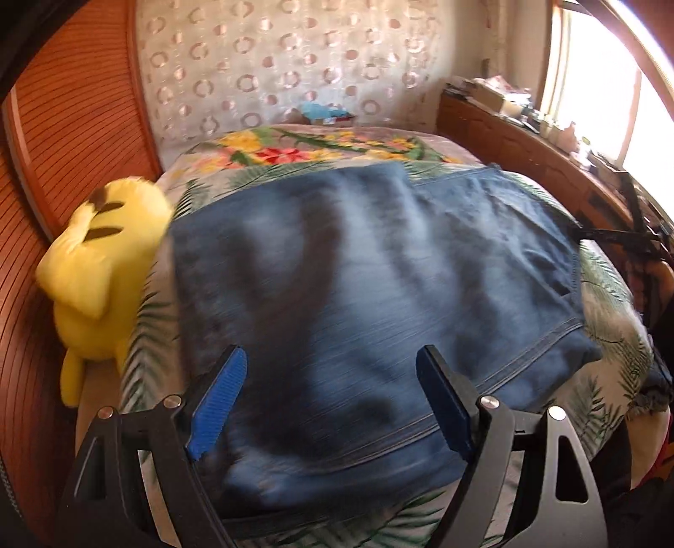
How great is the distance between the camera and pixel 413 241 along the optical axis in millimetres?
200

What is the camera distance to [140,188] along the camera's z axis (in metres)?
0.410

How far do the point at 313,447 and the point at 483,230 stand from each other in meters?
0.281

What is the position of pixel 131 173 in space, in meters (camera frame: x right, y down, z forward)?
(-0.735, -0.404, 0.684)

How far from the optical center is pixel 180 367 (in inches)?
6.05

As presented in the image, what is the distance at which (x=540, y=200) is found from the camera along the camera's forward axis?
13.75 inches

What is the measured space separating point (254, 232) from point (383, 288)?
3.80 inches

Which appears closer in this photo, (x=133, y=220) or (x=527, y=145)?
(x=133, y=220)

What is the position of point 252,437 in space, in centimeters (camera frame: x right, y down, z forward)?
(-4.0, 7.9, 11.2)

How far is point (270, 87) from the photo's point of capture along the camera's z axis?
56.63 inches

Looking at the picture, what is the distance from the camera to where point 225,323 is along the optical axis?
0.151 m

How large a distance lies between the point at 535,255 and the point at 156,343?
15.51 inches

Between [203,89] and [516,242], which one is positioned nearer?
[516,242]

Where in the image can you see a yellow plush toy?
(97, 269)

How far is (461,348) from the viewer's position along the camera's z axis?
0.142 metres

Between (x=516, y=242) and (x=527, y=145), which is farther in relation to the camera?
(x=527, y=145)

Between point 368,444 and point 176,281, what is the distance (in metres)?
0.160

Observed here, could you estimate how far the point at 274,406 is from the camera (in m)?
0.119
